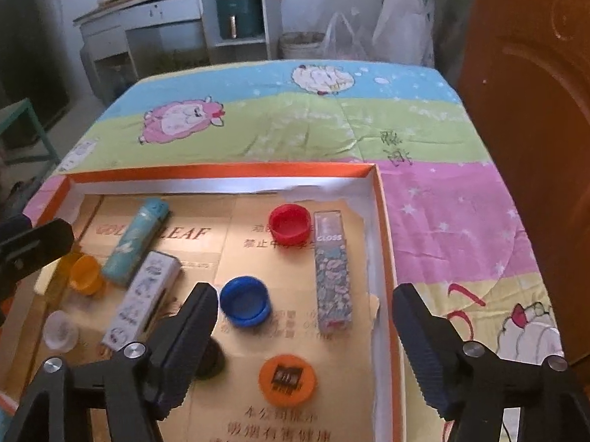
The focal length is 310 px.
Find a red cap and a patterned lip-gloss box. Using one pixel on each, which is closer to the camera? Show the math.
Red cap: pixel (289, 222), depth: about 22.4 cm
Patterned lip-gloss box: pixel (332, 273), depth: about 17.5 cm
Compare the depths: 17.5 < 22.4
Answer: patterned lip-gloss box
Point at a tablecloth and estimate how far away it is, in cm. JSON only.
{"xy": [438, 214], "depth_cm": 23.3}
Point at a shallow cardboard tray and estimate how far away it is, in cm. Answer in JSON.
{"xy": [380, 224], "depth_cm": 19.8}
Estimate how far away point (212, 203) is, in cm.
24.5
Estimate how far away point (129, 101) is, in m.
0.420
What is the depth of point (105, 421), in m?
0.126
